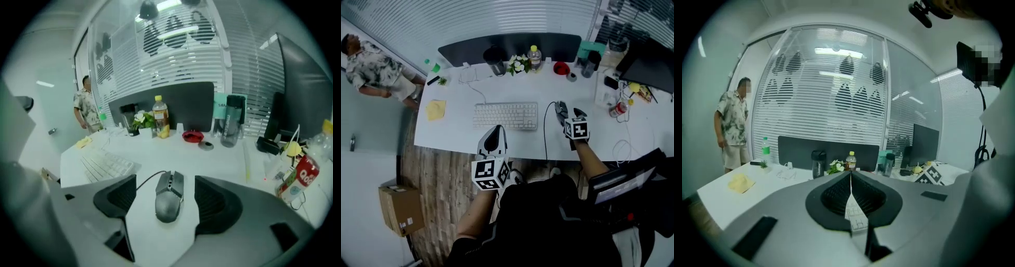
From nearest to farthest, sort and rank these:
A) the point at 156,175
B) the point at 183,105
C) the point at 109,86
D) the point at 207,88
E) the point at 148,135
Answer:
the point at 156,175
the point at 207,88
the point at 183,105
the point at 148,135
the point at 109,86

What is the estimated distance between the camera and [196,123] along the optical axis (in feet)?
1.253

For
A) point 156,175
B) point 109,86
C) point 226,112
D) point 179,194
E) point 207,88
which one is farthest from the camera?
point 109,86

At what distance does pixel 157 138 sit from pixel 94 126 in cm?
133.9

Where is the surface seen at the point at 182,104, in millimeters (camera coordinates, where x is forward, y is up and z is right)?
(363, 153, 77)

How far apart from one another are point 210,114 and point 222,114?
0.055 m

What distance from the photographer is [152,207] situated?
140 mm

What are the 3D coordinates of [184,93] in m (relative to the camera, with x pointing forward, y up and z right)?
(0.333, 0.196, 0.085)

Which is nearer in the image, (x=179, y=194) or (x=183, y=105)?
(x=179, y=194)

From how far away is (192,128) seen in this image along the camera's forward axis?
40.2 cm

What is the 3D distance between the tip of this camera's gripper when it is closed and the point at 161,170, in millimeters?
141

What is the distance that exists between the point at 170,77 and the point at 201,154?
1.367ft

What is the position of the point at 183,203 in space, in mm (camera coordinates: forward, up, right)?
(143, -153, 38)

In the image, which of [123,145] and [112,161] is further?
[123,145]

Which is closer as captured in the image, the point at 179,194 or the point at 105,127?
the point at 179,194

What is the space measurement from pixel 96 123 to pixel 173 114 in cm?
138.8

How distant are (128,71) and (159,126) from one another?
19.52 inches

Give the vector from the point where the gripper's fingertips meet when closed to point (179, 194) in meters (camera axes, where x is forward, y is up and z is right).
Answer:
(0.026, -0.063, 0.032)

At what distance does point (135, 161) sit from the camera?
11.01 inches

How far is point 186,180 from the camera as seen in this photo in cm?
19.4

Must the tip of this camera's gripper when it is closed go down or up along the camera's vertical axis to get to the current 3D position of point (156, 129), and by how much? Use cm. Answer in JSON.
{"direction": "up", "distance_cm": 8.3}

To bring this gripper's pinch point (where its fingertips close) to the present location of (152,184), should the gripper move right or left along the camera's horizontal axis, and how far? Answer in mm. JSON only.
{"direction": "left", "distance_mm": 32}

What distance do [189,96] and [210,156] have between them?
0.882 feet

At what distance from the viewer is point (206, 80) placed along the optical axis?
31.1 cm

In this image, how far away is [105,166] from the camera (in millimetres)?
219

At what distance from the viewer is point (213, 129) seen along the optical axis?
14.11 inches

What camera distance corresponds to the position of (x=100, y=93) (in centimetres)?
68.3
